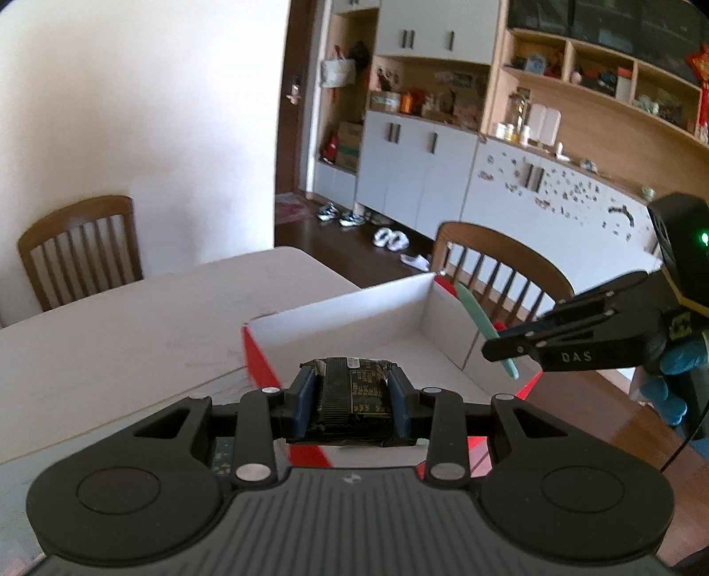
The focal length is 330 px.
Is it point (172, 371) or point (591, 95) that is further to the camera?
point (591, 95)

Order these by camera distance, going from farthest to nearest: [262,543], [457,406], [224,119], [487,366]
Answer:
1. [224,119]
2. [487,366]
3. [457,406]
4. [262,543]

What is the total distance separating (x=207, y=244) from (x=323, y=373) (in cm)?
127.4

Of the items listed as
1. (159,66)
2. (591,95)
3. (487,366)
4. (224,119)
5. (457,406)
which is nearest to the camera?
(457,406)

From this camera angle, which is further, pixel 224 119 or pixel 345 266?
pixel 345 266

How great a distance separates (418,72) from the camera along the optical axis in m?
2.140

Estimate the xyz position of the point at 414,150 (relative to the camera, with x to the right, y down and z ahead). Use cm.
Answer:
(43.6, -100.3, 210.1)

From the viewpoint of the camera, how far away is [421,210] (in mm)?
2228

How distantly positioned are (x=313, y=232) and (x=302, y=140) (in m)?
1.046

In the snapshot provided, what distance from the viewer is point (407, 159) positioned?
2.163 meters

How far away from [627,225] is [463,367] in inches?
59.96

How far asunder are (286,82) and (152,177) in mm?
2125

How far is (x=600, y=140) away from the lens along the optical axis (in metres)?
1.362

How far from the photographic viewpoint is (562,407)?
131.8cm

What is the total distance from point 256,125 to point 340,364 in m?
1.245

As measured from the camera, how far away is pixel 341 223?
266.4 centimetres

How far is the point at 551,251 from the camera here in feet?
5.261

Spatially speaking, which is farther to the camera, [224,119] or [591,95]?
[591,95]

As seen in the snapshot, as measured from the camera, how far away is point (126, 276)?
101.4 cm

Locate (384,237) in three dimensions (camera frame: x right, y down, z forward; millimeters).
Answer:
(254, -441, 2459)

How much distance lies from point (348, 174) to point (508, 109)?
4.686ft

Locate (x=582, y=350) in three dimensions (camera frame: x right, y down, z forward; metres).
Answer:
(0.131, 0.030, 0.153)

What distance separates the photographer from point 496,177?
1725 mm
